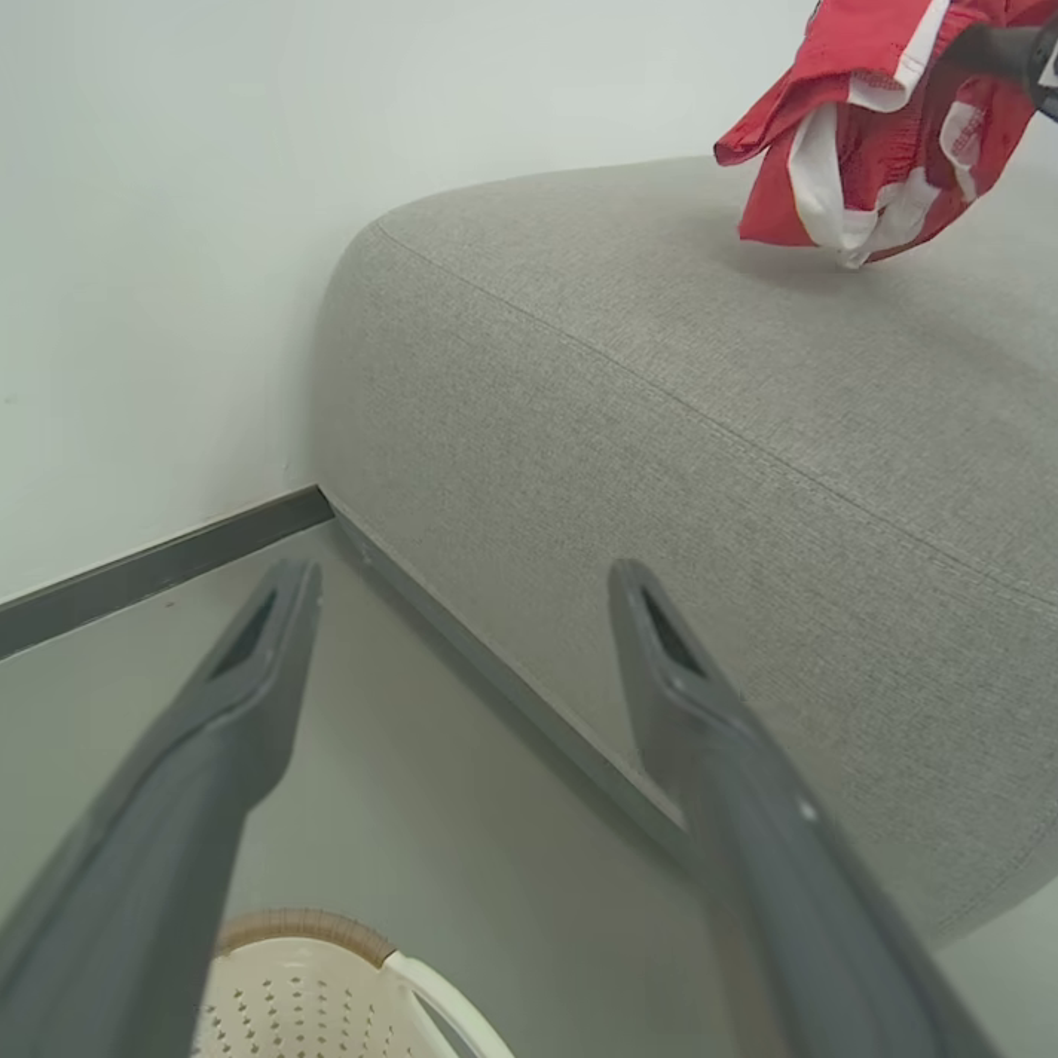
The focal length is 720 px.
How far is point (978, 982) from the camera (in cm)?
43.6
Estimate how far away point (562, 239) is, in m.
0.437
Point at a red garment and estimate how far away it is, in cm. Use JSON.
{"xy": [887, 134], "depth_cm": 36.0}
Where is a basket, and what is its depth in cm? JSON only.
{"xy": [318, 993], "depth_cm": 33.1}
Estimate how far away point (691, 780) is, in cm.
8.2
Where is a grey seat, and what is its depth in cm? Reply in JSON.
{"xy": [907, 450], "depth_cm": 31.5}
